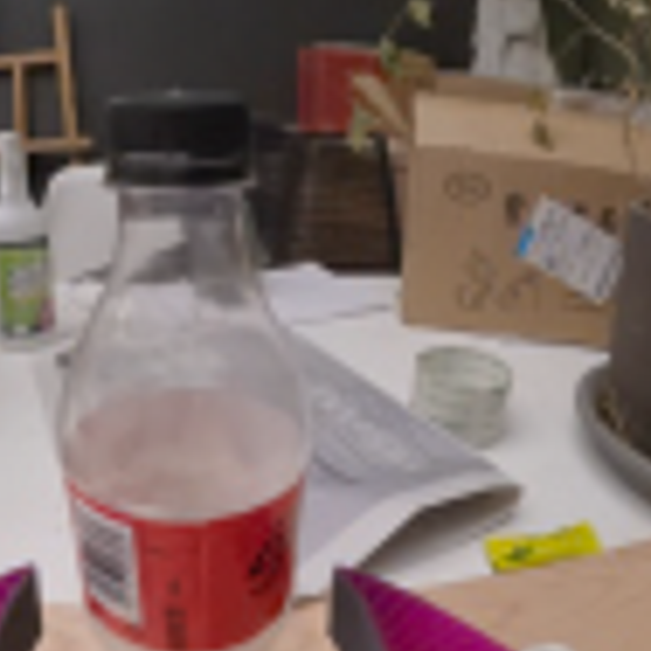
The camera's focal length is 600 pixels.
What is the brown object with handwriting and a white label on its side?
A cardboard box

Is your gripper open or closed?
It is open, with its fingers spread apart.

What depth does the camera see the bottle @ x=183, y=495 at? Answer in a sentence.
The bottle @ x=183, y=495 sits about 11.9 centimetres away.

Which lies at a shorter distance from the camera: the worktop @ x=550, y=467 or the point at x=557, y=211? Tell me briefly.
Closer: the worktop @ x=550, y=467

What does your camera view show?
A clear plastic bottle with a black cap and a red label stands close up, with a cluttered white table behind it holding a grey mailing bag, a small glass jar, a cardboard box and a plant pot.

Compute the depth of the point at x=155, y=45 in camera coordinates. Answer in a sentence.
It's roughly 197.1 centimetres from the lens.

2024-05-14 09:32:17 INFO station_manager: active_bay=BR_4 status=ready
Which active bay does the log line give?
BR_4

